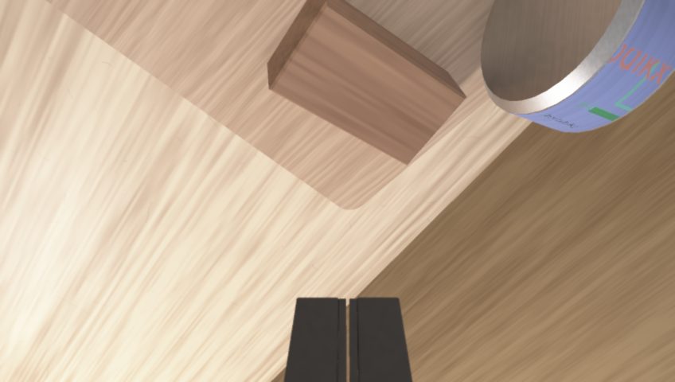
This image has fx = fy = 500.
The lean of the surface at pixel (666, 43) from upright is 81°.
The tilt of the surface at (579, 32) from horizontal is 90°.
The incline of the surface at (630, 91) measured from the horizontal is 11°.
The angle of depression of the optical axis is 52°.
